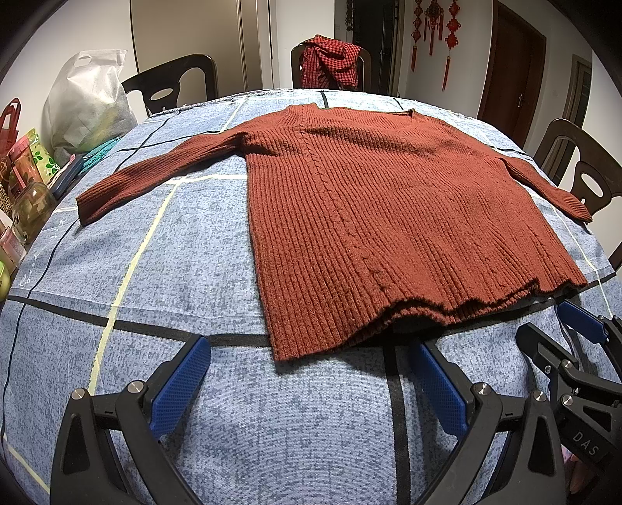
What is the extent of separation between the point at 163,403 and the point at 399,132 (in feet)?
1.11

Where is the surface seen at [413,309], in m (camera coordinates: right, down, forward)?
(0.045, 0.019, 0.093)

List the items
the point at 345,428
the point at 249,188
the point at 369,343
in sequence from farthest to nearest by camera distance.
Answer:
the point at 249,188 → the point at 369,343 → the point at 345,428

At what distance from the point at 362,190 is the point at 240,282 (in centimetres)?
11.6

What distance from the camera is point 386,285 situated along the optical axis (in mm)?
102

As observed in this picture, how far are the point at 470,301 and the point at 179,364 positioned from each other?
0.14 meters

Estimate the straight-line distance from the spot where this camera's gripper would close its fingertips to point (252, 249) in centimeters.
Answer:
6.0

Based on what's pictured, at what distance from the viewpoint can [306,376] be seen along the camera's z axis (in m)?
0.10

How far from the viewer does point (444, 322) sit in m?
0.10

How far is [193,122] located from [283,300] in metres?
0.42

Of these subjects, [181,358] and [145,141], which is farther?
[145,141]

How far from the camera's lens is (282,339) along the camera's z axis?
0.345ft

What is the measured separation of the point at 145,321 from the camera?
11.6 cm

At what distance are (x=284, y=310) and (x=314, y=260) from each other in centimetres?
3.3

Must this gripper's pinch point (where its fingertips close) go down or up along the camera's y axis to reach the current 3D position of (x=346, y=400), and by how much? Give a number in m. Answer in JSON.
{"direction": "down", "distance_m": 0.026}

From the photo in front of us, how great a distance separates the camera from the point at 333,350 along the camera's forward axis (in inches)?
4.23

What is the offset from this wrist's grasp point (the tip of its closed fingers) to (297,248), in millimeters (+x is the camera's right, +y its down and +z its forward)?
(-5, -45, 6)

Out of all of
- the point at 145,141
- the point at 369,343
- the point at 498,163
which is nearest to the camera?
the point at 369,343

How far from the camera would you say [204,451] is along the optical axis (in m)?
0.07

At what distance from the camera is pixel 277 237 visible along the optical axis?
0.474ft

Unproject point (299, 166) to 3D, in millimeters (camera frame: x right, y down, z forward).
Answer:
(-6, -90, 204)

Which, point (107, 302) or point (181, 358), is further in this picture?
point (107, 302)

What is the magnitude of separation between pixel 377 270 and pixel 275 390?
7.5 centimetres

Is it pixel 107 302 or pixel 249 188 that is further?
pixel 249 188

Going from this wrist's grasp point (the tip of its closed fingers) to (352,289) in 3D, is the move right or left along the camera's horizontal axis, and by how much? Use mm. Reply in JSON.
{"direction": "right", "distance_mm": 22}

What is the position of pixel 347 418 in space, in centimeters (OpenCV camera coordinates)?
(1.8, 6.8, 8.9)

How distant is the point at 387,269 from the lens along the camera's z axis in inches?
4.40
